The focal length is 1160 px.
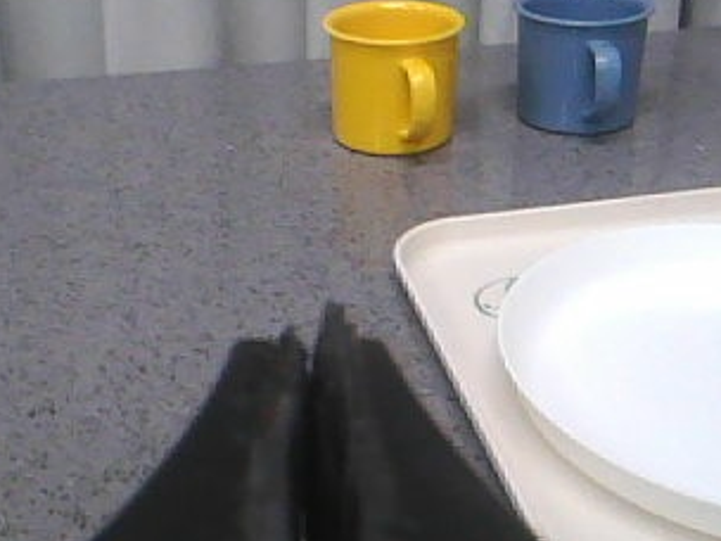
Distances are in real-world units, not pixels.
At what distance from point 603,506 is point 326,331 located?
10.89 inches

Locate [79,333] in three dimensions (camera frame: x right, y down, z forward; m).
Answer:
(-0.115, 0.026, 0.478)

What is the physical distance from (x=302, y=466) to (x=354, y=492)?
1.8 cm

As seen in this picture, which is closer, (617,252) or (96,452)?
(96,452)

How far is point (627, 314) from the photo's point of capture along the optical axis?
1.582ft

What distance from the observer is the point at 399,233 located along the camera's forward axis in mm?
553

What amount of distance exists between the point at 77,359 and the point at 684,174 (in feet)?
1.080

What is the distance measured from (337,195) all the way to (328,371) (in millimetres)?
478

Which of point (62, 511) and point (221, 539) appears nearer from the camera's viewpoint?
point (221, 539)

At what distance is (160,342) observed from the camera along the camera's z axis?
0.470m

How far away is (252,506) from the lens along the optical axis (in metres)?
0.086

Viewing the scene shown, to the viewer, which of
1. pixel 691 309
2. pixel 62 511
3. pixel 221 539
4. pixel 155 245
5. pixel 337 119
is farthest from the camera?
pixel 337 119

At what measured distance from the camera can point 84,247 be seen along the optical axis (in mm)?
544

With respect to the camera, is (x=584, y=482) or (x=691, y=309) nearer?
(x=584, y=482)

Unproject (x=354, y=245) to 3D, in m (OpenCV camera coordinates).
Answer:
(-0.003, -0.012, 0.544)

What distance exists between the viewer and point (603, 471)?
0.376 metres

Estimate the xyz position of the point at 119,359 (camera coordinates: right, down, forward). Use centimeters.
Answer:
(-9.5, 3.5, 46.0)

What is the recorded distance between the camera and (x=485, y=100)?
2.336ft

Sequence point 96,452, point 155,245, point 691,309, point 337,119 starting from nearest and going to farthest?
point 96,452
point 691,309
point 155,245
point 337,119

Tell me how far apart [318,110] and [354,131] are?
66 mm

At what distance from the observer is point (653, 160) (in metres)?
0.627

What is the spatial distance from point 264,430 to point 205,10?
0.698m

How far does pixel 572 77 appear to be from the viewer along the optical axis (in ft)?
2.093
